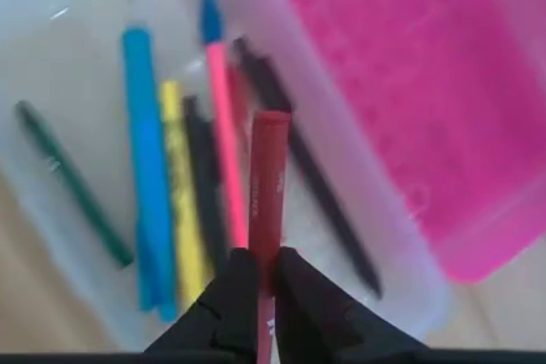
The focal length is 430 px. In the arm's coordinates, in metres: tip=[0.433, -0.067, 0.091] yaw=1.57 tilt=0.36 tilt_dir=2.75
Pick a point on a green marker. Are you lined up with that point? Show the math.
Green marker: at (62, 165)
Where the gripper would land: (213, 226)
Offset right in the image ≈ -0.068 m
Offset up in the image ≈ 0.028 m
Image right, in the arm's axes = (cos(yaw), sin(yaw)) = (cos(1.57), sin(1.57)) = (0.001, 1.000)
Image up, in the arm's axes = (-sin(yaw), cos(yaw)) = (-1.000, 0.001)
Move = offset right · image right + offset up · image up = -0.068 · (0.001, 1.000) + 0.028 · (-1.000, 0.001) = (-0.028, -0.068) m
Goal = tip + move = (0.433, -0.067) + (-0.028, -0.068) = (0.405, -0.135) m
Distance to move = √((-0.028)² + (-0.068)²) = 0.074 m
Lined up (within 0.02 m)? 0.074 ≥ 0.02, so no
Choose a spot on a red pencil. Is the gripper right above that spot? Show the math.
Red pencil: at (271, 126)
Where the gripper would land: (213, 226)
Offset right in the image ≈ -0.001 m
Offset up in the image ≈ 0.033 m
Image right, in the arm's axes = (cos(yaw), sin(yaw)) = (cos(1.57), sin(1.57)) = (0.001, 1.000)
Image up, in the arm's axes = (-sin(yaw), cos(yaw)) = (-1.000, 0.001)
Move = offset right · image right + offset up · image up = -0.001 · (0.001, 1.000) + 0.033 · (-1.000, 0.001) = (-0.033, -0.001) m
Goal = tip + move = (0.433, -0.067) + (-0.033, -0.001) = (0.400, -0.068) m
Distance to move = √((-0.033)² + (-0.001)²) = 0.033 m
Lined up (within 0.02 m)? 0.033 ≥ 0.02, so no
